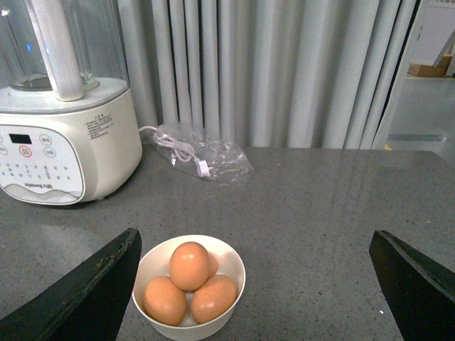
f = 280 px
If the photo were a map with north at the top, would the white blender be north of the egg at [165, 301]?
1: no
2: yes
2

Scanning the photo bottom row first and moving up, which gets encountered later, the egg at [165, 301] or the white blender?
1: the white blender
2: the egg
1

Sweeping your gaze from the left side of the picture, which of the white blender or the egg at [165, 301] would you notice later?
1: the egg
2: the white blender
1

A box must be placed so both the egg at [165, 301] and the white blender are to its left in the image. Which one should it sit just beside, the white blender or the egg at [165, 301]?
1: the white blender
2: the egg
2

